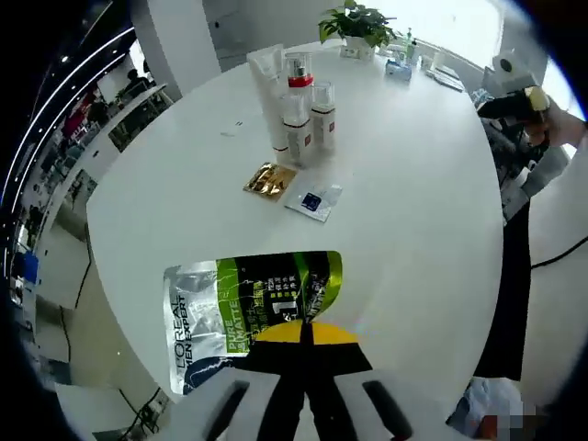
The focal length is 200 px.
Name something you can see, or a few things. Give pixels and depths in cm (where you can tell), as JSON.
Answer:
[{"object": "white pump bottles", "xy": [299, 115], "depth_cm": 20.9}, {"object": "silver-and-green foil skincare pouch", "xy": [248, 303], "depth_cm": 12.3}, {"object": "clear sachet", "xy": [312, 199]}, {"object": "gold sachet", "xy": [268, 180], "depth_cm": 28.7}]

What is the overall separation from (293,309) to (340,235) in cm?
14.1

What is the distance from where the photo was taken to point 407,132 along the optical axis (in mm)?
324

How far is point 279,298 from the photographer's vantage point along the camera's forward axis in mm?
121

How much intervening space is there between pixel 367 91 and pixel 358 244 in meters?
0.468

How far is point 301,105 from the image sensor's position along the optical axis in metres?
0.202

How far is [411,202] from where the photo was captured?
9.92 inches

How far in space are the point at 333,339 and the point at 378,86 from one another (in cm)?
65.0

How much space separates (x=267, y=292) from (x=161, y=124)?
0.768 metres

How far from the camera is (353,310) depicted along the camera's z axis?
0.200 metres

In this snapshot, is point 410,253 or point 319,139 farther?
point 319,139

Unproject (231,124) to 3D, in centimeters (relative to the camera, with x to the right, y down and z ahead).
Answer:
(-16.7, -25.6, 38.4)

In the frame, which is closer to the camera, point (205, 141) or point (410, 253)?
point (410, 253)

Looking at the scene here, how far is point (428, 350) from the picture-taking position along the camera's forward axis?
165 millimetres

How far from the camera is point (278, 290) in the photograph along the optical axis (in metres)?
0.123

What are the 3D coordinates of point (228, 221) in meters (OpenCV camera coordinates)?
(-0.107, -0.016, 0.265)

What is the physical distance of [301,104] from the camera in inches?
7.91

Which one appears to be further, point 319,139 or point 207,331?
point 319,139
